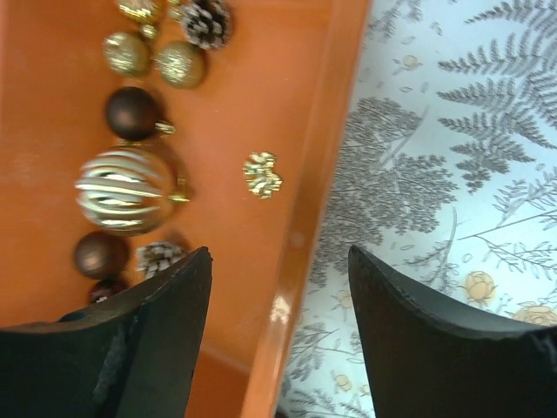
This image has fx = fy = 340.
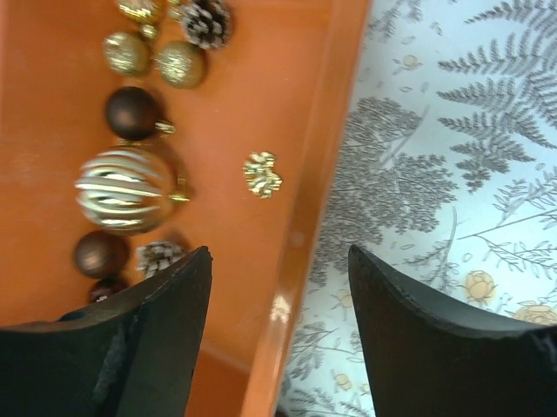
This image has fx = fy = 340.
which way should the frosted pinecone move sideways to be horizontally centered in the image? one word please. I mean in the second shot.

Right

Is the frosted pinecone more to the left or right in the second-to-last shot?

Left

